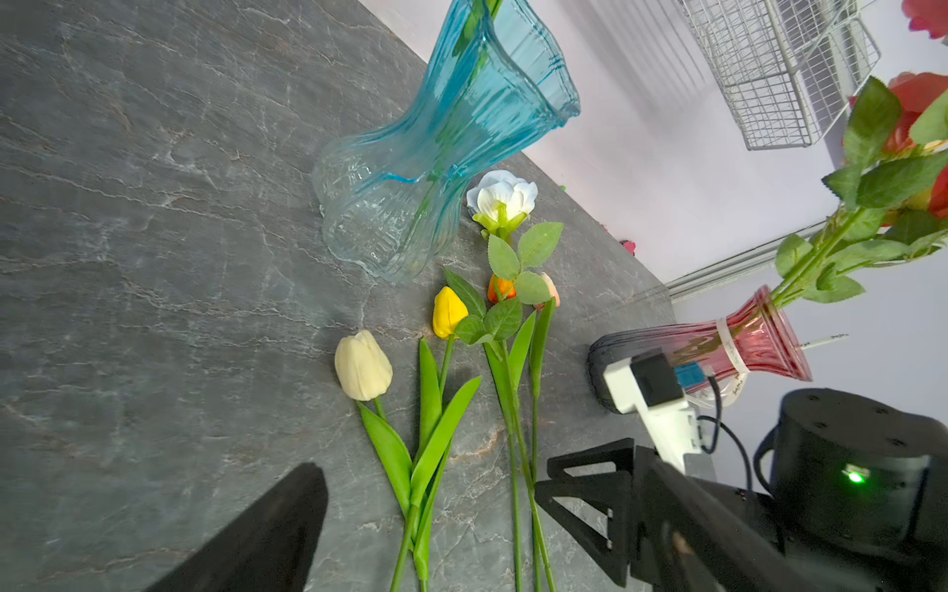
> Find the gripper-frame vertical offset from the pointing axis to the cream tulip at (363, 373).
5.8 centimetres down
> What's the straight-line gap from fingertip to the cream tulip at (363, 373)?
around 14.9 centimetres
